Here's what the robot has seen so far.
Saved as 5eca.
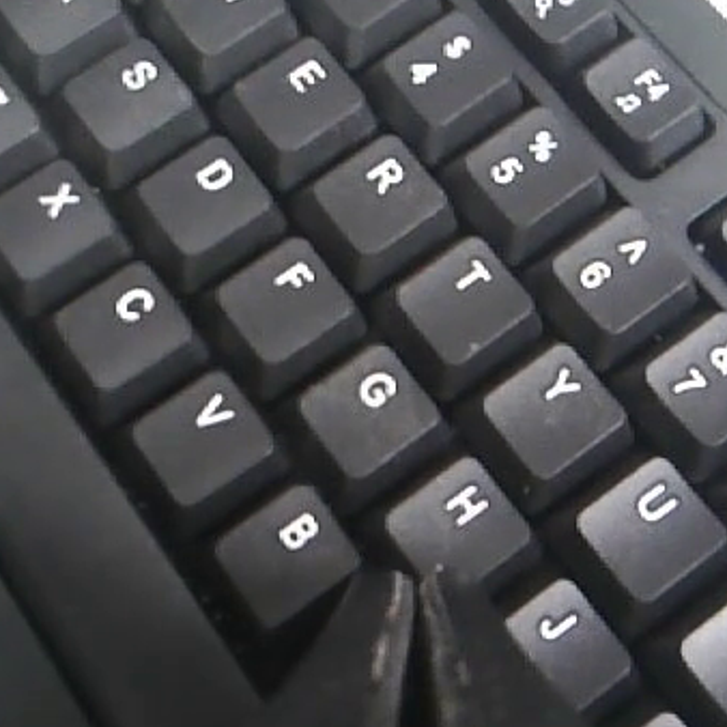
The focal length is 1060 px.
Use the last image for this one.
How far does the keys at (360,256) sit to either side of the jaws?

left: 0.7 centimetres

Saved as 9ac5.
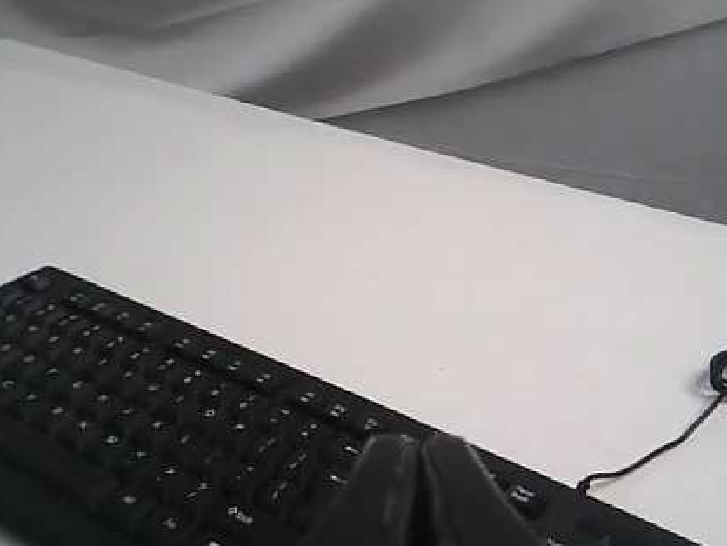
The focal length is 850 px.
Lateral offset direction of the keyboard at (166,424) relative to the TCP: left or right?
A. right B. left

B

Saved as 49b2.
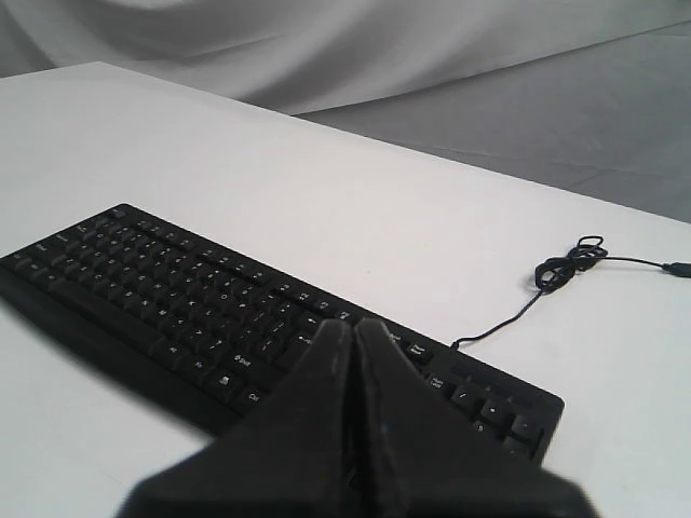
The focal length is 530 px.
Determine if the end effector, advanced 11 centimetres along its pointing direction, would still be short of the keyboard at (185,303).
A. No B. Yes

B

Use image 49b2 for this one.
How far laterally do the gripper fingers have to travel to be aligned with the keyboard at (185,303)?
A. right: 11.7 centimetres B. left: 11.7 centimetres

B

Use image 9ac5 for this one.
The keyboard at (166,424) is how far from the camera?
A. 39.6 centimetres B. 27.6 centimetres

A

